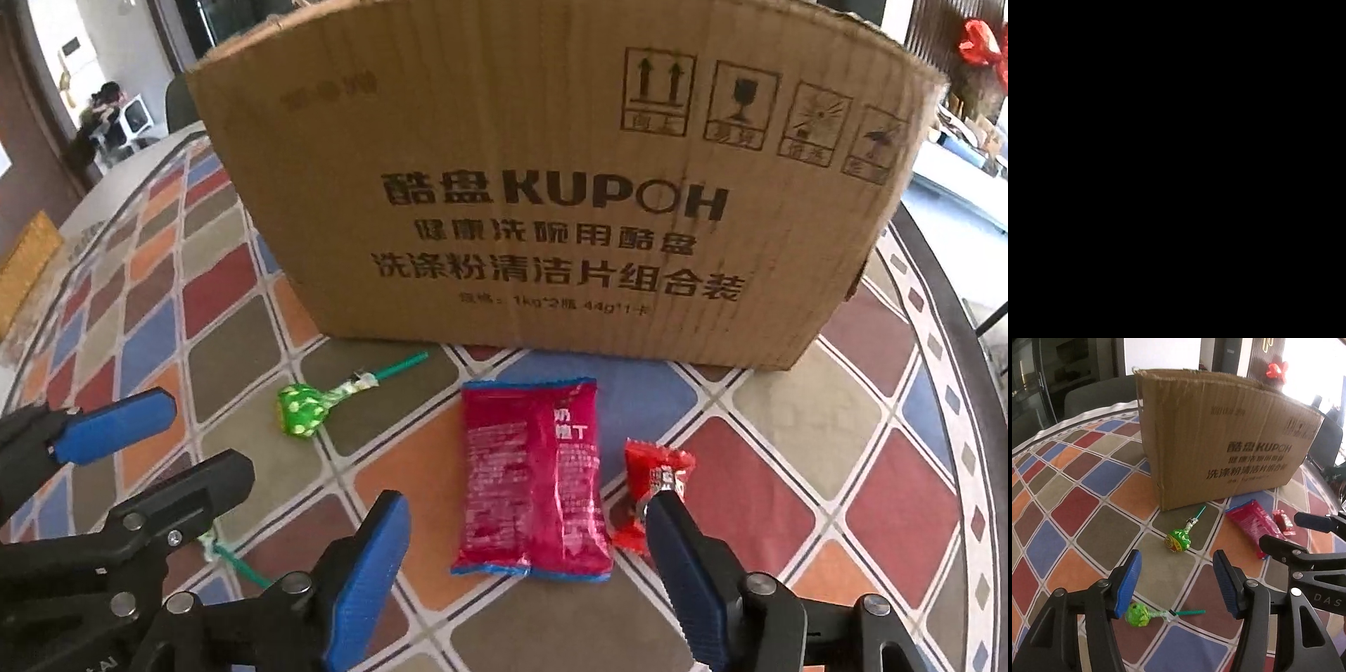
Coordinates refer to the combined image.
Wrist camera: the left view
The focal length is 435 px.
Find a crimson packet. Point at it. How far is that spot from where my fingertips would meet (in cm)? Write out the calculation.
Where the fingertips would meet: at (532, 497), depth: about 12.9 cm
Crimson packet: at (533, 479), depth: about 15.0 cm
Forward = object depth - fingertip depth = 15.0 - 12.9 = 2.1 cm
Right of the fingertips: about 0.1 cm
Down from the fingertips: about -0.1 cm
Distance = sqrt(forward^2 + right^2 + down^2) = sqrt(2.1^2 + 0.1^2 + (-0.1)^2) = 2.1 cm
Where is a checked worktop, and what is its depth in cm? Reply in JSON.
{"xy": [790, 493], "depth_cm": 15.3}
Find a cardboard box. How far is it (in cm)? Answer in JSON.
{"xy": [557, 177], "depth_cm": 11.1}
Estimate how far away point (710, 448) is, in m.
0.17
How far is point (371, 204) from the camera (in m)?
0.13
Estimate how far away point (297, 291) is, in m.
0.17
